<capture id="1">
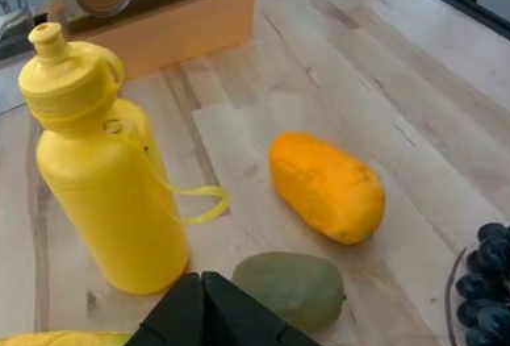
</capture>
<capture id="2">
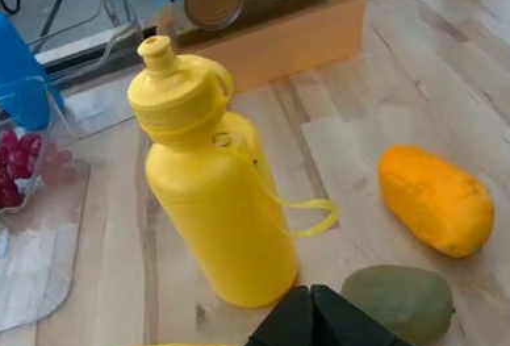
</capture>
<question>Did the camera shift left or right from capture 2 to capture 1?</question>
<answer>right</answer>
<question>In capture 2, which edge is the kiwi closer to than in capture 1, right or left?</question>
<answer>right</answer>
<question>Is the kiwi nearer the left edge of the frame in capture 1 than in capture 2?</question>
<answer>yes</answer>
